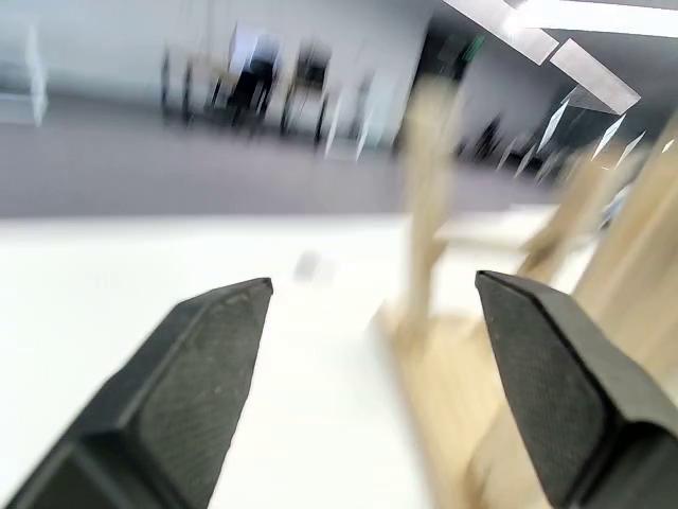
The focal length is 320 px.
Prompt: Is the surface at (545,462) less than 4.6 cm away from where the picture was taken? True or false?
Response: false

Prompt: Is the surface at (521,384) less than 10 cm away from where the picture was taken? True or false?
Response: true

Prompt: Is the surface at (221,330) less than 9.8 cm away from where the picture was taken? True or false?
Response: true

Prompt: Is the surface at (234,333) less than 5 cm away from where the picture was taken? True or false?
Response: false

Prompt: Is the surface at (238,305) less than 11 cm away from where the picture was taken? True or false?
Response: true

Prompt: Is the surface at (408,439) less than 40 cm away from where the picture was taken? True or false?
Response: true

